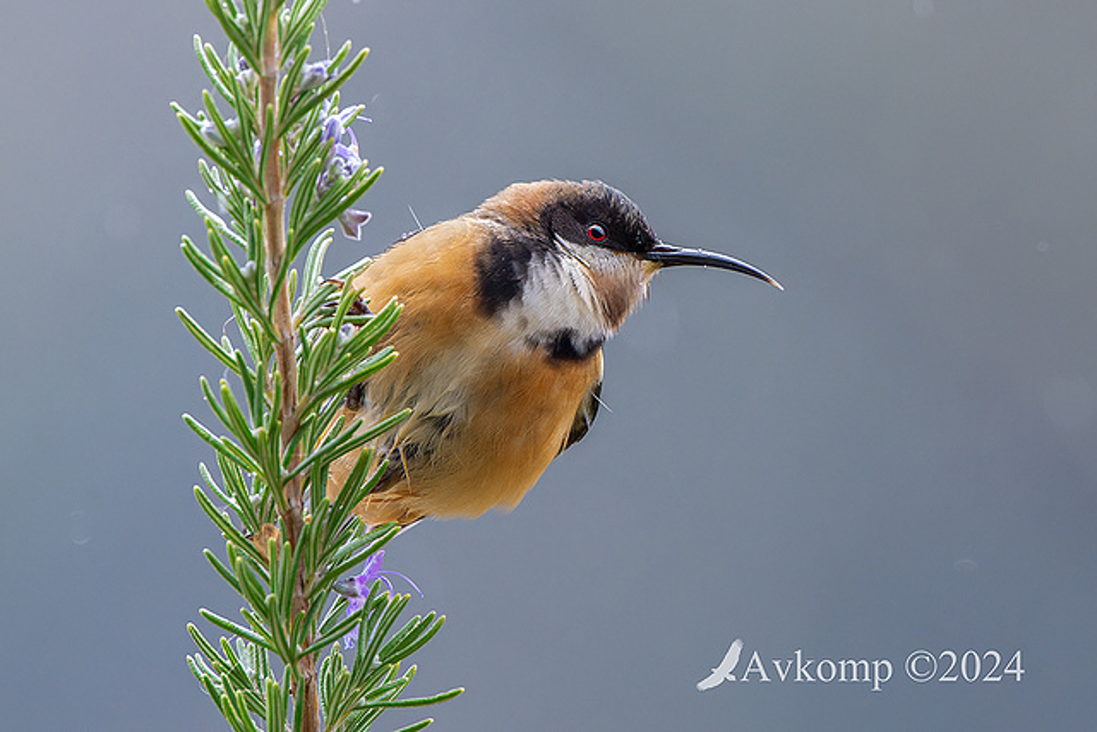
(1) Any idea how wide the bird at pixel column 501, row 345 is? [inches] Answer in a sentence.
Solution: To grasp the bird at pixel column 501, row 345, the gripper must open about 1.5 in.
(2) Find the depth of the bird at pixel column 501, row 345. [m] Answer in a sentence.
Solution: The bird at pixel column 501, row 345 sits 0.213 m from the camera.
